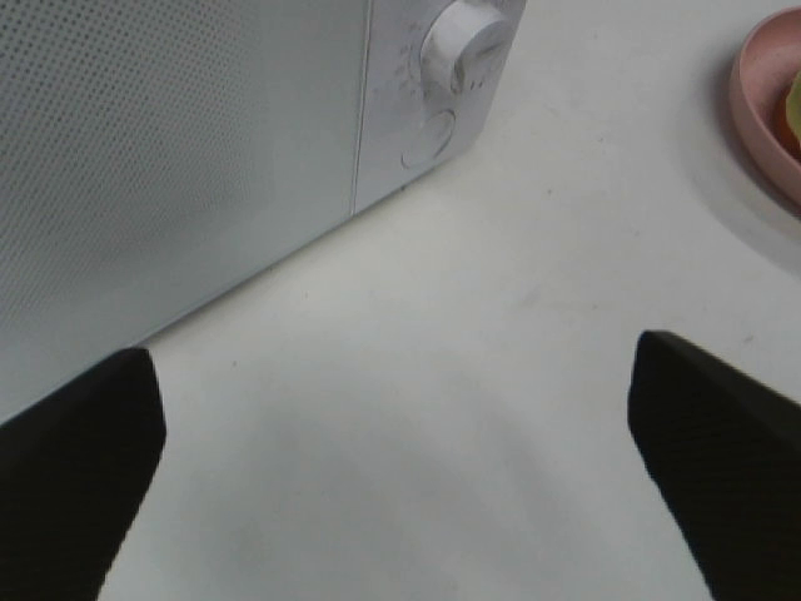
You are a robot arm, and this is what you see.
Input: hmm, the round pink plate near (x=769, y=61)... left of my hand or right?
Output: Right
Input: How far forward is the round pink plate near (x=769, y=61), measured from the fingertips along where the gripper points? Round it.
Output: 32 cm
